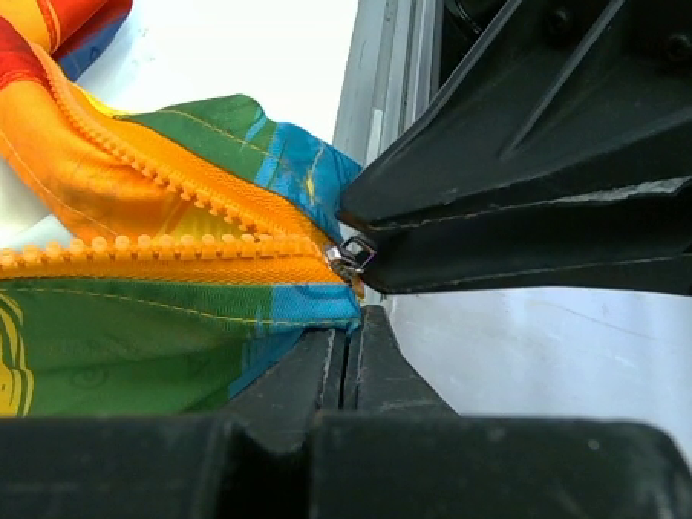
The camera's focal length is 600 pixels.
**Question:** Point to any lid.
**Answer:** I don't see any lid in this image.

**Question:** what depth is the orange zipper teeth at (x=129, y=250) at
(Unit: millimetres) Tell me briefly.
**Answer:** That's 122 mm.

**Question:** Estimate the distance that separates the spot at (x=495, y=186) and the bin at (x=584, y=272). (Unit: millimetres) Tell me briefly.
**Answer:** I can't spot any bin.

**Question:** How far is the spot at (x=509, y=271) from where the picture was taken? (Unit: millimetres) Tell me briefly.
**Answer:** 128 mm or so.

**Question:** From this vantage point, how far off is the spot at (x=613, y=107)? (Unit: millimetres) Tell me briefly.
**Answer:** I'd estimate 121 mm.

